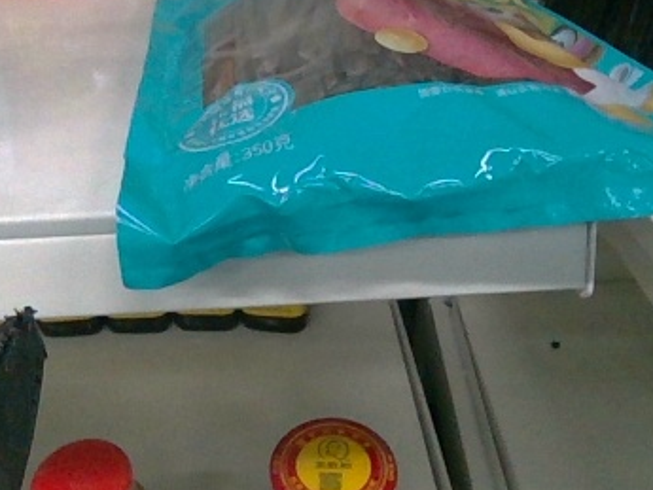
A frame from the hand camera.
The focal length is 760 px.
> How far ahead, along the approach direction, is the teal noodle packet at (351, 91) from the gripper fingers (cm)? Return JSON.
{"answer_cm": 16.2}
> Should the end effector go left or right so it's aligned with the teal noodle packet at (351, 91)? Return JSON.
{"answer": "right"}
